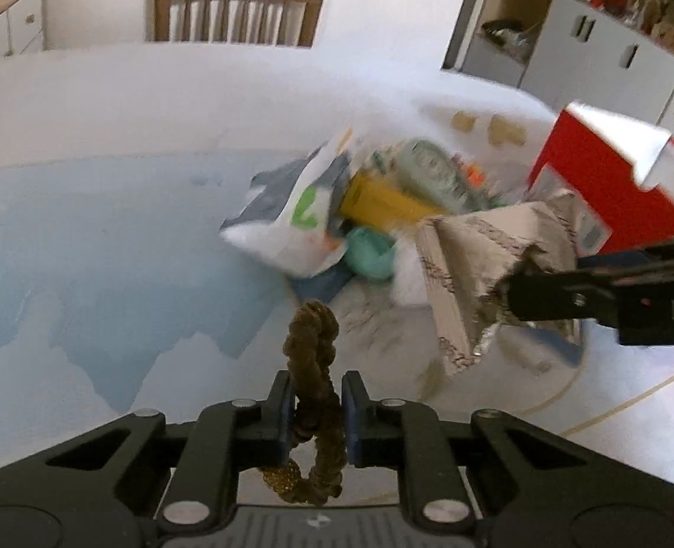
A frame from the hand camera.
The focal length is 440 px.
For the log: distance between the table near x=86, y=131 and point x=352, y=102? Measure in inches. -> about 11.7in
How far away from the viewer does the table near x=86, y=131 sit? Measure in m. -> about 0.361m
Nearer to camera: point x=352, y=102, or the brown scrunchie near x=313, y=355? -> the brown scrunchie near x=313, y=355
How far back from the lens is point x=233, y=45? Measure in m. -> about 0.562m
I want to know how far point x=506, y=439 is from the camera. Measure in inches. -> about 3.2in
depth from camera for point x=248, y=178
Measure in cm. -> about 35.3cm
